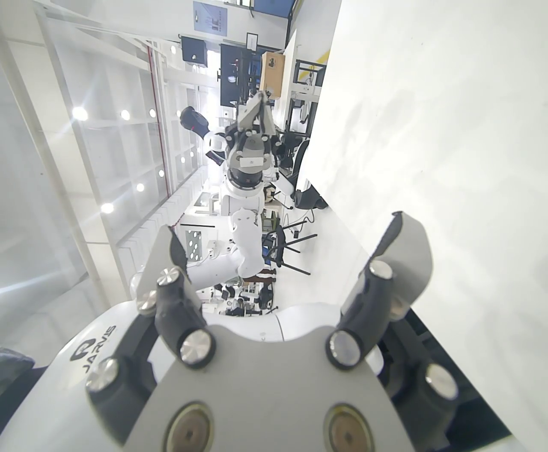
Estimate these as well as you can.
1. Work out how far pixel (130, 67) is from pixel (394, 182). In cm, please. Digits only.
518
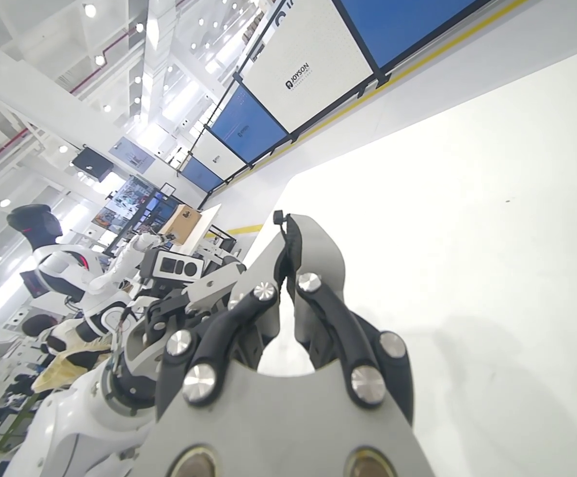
2. Work out how far pixel (45, 211) is from pixel (546, 28). In cm, please. Digits only.
291
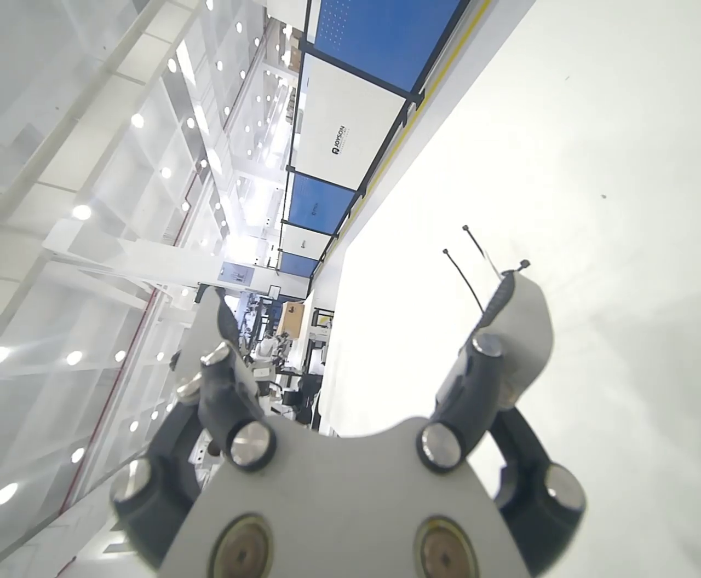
3. Work out how far pixel (82, 402) is from pixel (472, 169). In cm, please. Digits only.
548
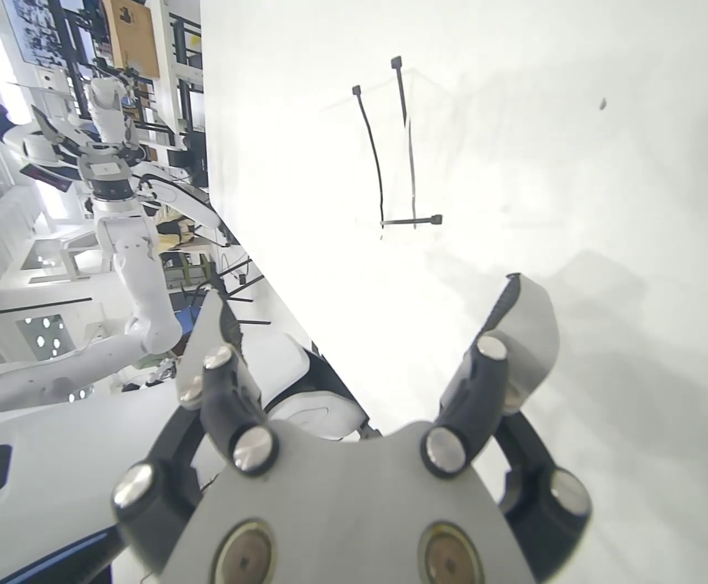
4. Work out how far pixel (260, 228) is from pixel (293, 208). In cm, please. Digits only.
15
